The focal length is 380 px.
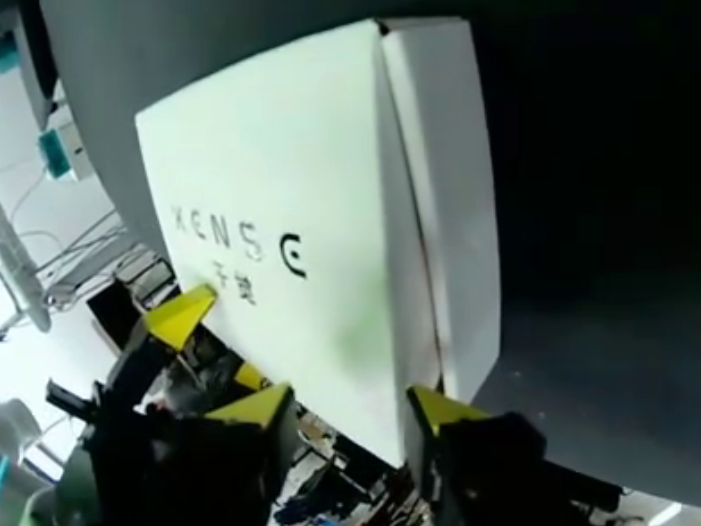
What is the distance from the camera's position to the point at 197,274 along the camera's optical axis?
200mm

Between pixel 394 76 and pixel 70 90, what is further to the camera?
pixel 70 90

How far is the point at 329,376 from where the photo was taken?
136mm

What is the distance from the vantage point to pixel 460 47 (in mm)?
87

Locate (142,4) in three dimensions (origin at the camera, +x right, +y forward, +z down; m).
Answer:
(-0.147, 0.186, -0.180)

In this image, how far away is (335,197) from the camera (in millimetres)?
96

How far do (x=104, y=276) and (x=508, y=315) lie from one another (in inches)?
83.95

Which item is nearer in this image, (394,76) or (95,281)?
(394,76)

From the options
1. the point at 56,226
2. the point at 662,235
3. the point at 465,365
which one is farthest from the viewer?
the point at 56,226

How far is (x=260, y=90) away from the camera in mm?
101

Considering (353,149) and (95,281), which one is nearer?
(353,149)

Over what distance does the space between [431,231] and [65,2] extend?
0.558 m

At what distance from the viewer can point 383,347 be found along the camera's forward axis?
105 millimetres

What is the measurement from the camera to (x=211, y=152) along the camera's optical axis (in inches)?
5.31

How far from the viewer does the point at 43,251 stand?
217.6 cm

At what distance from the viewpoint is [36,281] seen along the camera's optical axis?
1.272 metres

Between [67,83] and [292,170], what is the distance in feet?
2.151

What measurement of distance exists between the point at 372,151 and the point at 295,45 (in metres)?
0.037

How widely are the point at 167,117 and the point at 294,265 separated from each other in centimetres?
10.8

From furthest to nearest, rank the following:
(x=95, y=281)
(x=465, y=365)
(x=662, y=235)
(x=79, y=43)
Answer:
(x=95, y=281) → (x=79, y=43) → (x=465, y=365) → (x=662, y=235)

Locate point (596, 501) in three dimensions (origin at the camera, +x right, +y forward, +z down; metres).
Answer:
(0.581, 0.608, 0.573)

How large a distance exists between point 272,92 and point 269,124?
0.010 metres

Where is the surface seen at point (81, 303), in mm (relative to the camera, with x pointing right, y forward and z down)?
(-2229, 2520, 364)
